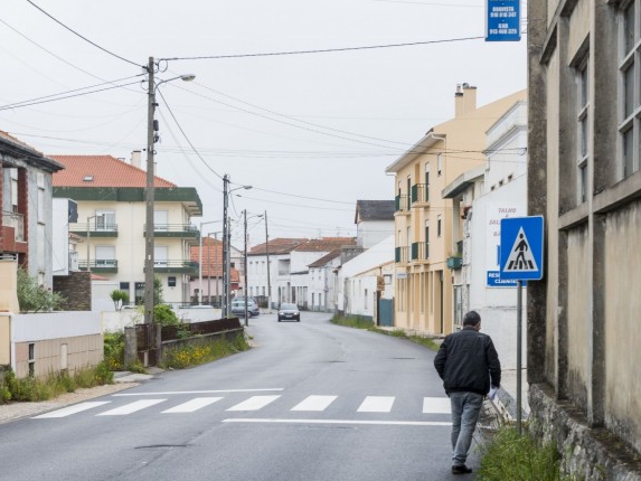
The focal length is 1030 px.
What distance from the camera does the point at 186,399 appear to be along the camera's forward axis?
2034cm

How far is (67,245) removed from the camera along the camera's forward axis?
1828 inches

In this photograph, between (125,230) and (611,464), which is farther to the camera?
(125,230)

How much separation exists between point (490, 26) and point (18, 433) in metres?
9.19

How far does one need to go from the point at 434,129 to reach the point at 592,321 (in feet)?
141

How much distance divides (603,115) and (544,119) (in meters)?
4.45

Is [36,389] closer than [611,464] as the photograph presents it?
No

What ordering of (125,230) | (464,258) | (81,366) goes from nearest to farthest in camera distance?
(81,366)
(464,258)
(125,230)

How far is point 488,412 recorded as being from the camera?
18.1 m

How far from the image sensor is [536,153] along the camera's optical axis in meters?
12.9

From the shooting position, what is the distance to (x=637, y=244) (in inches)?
280

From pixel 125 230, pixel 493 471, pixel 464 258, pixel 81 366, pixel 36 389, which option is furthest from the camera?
pixel 125 230

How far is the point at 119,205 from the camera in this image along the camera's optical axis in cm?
7482

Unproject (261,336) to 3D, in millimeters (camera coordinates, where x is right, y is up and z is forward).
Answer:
(-3256, -5252, 56788)

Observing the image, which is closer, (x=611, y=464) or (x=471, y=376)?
(x=611, y=464)

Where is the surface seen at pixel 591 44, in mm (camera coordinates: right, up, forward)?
(2295, 1665, 8792)

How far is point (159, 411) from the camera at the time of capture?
18040 mm

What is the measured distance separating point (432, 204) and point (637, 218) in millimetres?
46858

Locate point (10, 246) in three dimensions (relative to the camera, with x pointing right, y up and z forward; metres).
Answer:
(-9.84, -0.20, 32.80)

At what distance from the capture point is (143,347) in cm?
3052

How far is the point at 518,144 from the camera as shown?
34.7 meters

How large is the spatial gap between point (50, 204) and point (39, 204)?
135 cm

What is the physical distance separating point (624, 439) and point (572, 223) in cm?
306
